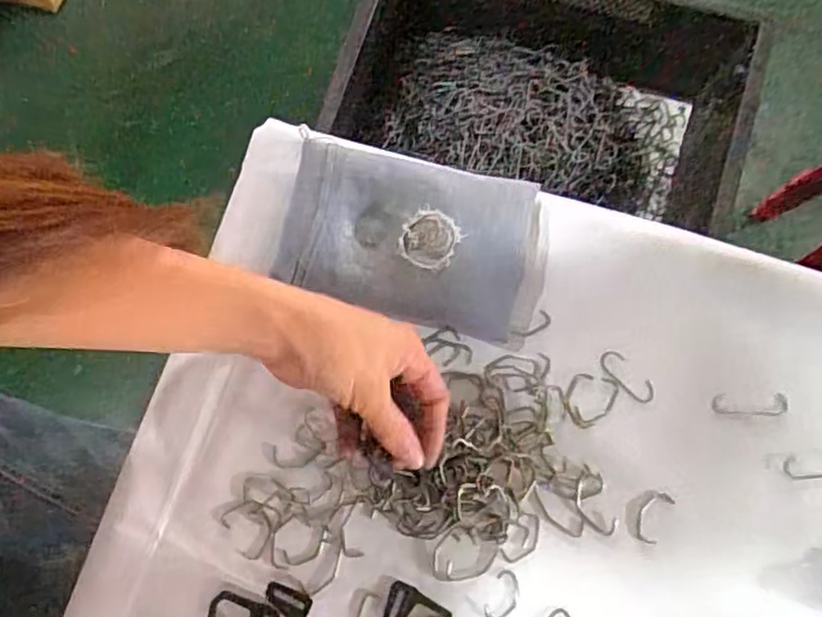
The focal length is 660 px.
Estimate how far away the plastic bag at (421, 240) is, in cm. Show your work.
Edges: (287, 210), (541, 275)
Actual size: about 17.8 cm
Size in pixels = sqrt((541 - 287)^2 + (275 - 210)^2) = 262 px
Depth = focal length * actual size / size in pixels = 660 * 17.8 / 262 = 44.8 cm
